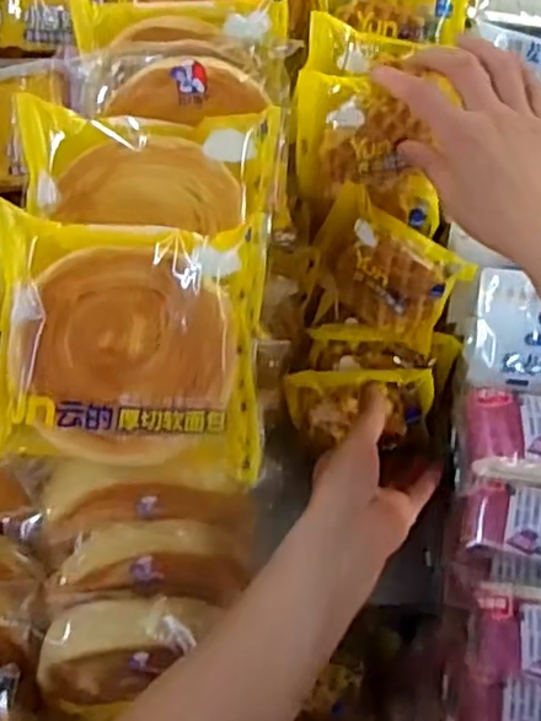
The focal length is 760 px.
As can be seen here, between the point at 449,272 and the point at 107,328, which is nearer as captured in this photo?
the point at 107,328

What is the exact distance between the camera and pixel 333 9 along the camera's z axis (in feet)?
1.71

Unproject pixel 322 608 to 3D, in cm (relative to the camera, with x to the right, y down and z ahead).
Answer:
(2.7, 12.9, 44.4)

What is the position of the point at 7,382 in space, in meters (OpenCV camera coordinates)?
(-0.151, 0.011, 0.444)

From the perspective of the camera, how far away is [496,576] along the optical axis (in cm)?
55.4

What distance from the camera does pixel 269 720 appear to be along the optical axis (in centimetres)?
42.4

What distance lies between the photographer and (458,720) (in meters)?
0.56

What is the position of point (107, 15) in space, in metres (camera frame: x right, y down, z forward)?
(-0.112, -0.236, 0.488)

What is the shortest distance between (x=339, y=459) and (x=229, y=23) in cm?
29.5

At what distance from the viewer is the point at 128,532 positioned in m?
0.48

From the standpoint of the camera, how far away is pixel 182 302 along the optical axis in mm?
442

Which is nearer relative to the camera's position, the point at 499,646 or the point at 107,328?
the point at 107,328

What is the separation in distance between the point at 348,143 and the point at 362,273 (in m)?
0.09

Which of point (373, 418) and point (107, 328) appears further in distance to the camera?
point (373, 418)

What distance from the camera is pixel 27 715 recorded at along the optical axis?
0.53 m

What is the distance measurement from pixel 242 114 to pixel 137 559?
0.918 feet

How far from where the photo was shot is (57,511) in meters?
0.49

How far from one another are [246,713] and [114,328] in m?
0.21

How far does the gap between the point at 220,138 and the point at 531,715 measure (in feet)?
1.35

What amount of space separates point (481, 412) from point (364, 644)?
9.65 inches

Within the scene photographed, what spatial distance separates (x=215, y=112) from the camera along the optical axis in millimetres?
473
